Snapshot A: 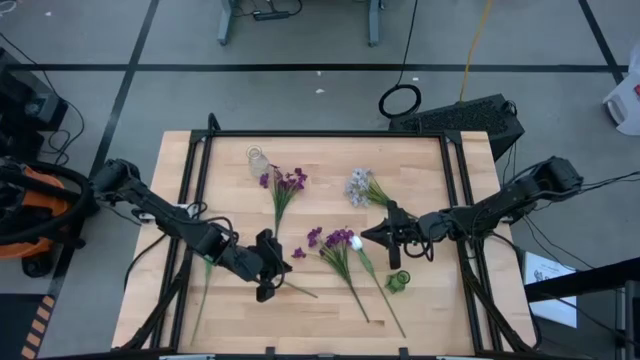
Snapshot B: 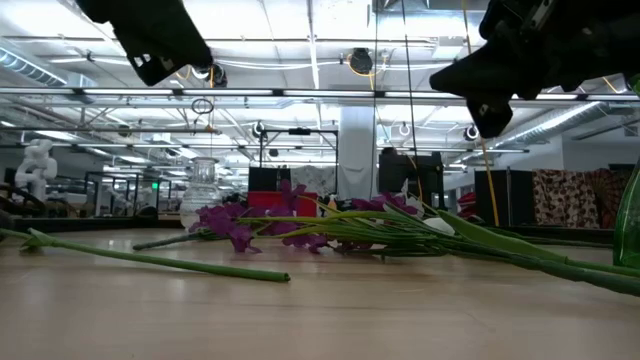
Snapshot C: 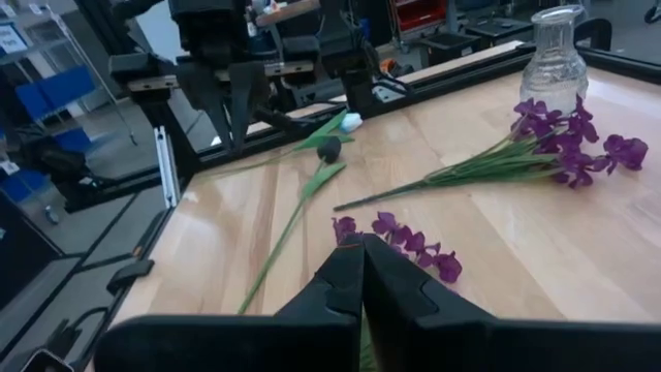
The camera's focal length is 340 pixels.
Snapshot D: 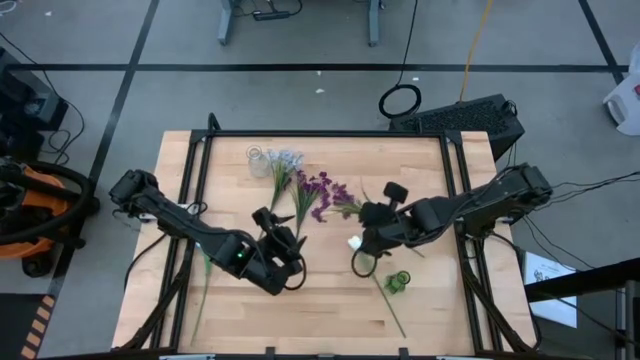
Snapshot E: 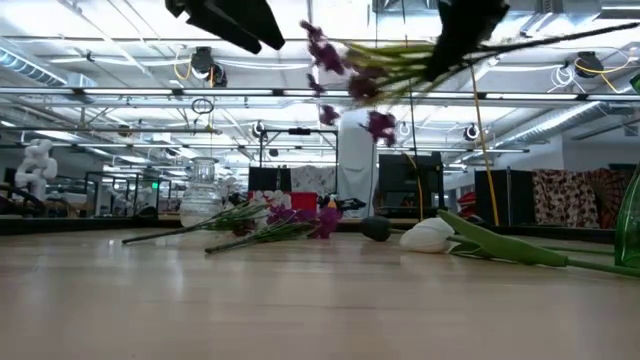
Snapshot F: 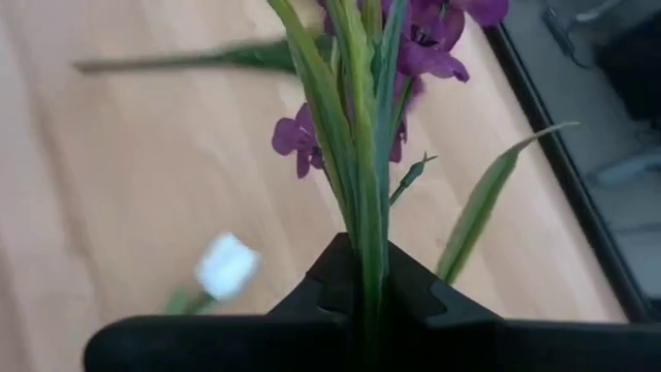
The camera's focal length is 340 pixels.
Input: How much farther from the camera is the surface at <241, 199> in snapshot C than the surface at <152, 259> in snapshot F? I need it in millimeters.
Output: 262 mm
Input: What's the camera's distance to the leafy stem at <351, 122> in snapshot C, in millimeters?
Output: 596 mm
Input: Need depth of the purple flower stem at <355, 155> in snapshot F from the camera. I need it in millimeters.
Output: 94 mm
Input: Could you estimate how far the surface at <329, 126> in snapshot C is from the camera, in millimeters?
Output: 587 mm
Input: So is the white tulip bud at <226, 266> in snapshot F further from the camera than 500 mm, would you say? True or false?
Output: false
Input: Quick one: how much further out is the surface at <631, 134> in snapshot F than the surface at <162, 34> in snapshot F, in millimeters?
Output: 1661 mm
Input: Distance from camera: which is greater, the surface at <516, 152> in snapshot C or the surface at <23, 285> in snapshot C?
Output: the surface at <23, 285> in snapshot C
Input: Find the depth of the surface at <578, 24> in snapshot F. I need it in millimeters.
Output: 2084 mm
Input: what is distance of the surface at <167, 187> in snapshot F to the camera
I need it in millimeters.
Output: 272 mm
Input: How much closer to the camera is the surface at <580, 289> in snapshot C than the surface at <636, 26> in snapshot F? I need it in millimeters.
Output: 1641 mm
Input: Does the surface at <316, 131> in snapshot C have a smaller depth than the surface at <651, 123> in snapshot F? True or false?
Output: true
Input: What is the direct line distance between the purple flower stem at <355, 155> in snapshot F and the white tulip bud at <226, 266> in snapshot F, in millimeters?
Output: 185 mm
